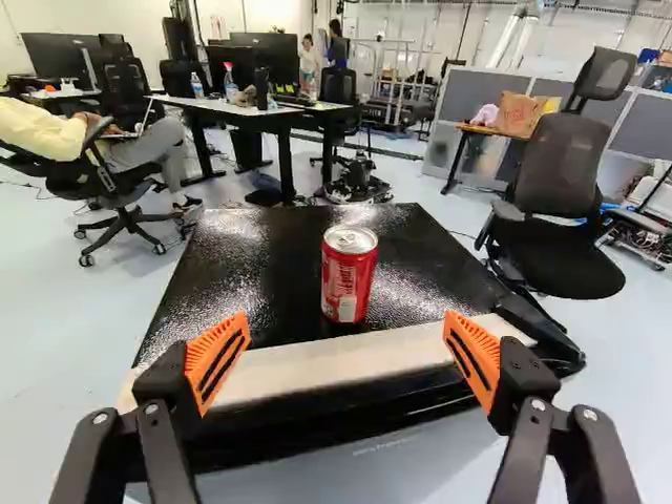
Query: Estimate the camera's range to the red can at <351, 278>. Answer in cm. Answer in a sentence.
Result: The red can at <351, 278> appears at a camera distance of 25 centimetres.
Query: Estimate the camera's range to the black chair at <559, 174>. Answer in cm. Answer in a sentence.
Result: The black chair at <559, 174> appears at a camera distance of 119 centimetres.
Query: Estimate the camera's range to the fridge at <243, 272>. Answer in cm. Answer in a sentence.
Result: The fridge at <243, 272> appears at a camera distance of 35 centimetres.
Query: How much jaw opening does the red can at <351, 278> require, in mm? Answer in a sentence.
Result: From the image, the width of the red can at <351, 278> is estimated at 55 millimetres.
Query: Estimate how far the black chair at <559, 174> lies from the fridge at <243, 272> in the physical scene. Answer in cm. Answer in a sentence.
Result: Measured point to point, the fridge at <243, 272> and the black chair at <559, 174> are 150 centimetres apart.
